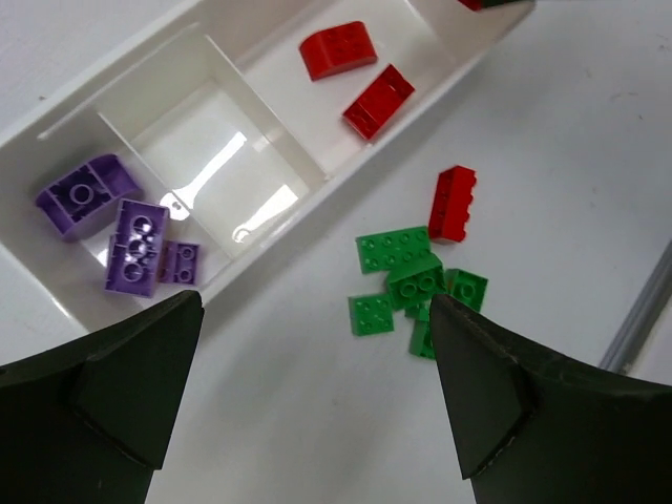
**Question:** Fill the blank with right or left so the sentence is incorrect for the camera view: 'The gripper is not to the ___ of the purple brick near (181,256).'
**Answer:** Right.

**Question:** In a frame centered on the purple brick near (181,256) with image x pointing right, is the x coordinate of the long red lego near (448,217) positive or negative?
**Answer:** Positive.

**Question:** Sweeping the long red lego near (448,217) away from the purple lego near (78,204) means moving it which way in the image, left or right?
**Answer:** Right.

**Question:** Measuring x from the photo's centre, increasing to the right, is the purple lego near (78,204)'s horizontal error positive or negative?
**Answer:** Negative.

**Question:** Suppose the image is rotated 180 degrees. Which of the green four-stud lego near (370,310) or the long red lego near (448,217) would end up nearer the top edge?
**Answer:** The green four-stud lego.

